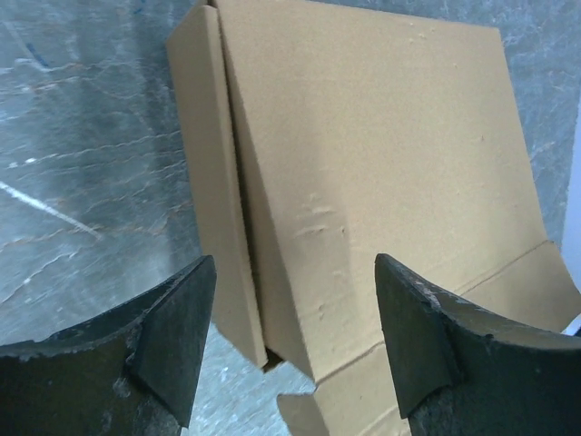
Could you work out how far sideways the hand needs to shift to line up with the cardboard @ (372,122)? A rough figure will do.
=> 5 cm to the right.
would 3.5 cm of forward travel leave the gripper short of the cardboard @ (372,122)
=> Yes.
